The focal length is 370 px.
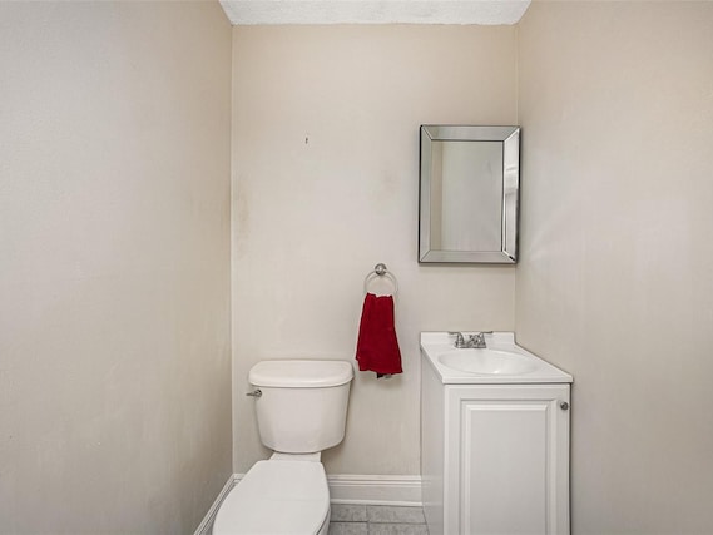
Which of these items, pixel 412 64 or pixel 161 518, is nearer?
pixel 161 518

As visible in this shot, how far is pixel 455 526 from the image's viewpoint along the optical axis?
1312 millimetres

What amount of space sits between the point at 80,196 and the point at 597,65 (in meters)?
1.51

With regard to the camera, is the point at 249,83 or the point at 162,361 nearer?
the point at 162,361

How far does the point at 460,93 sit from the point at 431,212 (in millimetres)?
605

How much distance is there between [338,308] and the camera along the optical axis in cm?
185

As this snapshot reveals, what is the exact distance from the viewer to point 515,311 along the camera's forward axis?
1821 millimetres

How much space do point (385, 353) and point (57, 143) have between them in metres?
1.34

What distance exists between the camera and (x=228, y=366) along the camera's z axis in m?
1.82

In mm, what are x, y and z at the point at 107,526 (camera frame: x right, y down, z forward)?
(-648, 674, 974)

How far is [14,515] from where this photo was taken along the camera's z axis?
28.8 inches

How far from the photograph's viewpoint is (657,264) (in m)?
0.93

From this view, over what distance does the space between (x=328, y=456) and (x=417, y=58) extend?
2012 mm

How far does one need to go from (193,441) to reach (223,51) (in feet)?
5.56

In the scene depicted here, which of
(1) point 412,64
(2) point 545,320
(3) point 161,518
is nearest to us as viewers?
(3) point 161,518

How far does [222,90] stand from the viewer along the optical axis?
172 cm

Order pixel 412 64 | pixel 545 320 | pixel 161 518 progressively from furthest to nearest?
1. pixel 412 64
2. pixel 545 320
3. pixel 161 518

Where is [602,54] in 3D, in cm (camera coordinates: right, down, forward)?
(76, -66, 114)

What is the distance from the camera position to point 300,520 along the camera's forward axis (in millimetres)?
1132

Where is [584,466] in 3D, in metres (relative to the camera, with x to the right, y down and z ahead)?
(0.77, 0.67, 1.24)

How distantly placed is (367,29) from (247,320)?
154 cm

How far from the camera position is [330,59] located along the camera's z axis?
182 centimetres

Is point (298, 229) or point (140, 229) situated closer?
point (140, 229)
